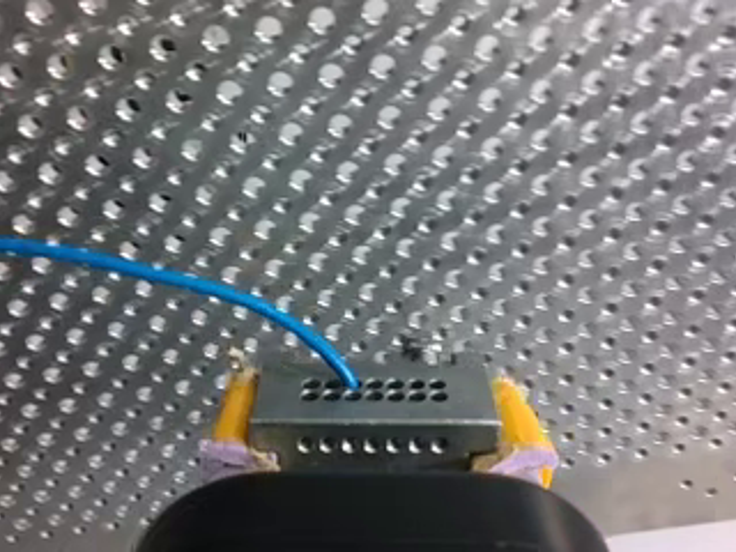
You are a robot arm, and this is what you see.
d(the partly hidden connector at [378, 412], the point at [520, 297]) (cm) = 22
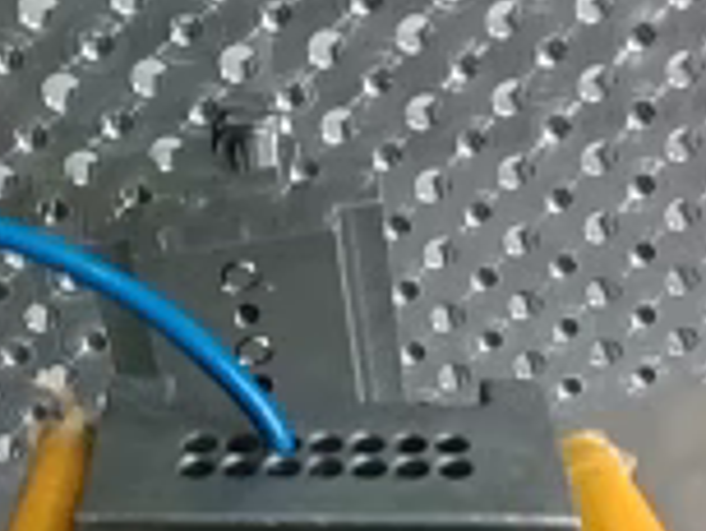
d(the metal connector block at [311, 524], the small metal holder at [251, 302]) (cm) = 9
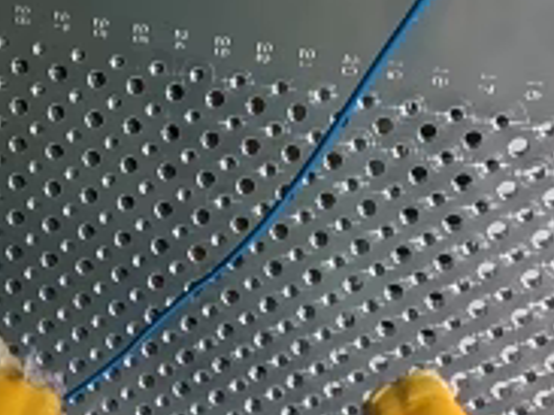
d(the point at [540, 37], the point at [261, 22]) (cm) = 12
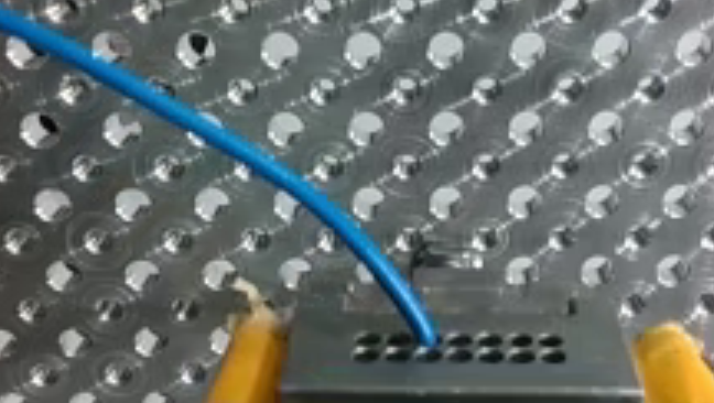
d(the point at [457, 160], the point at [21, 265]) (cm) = 12
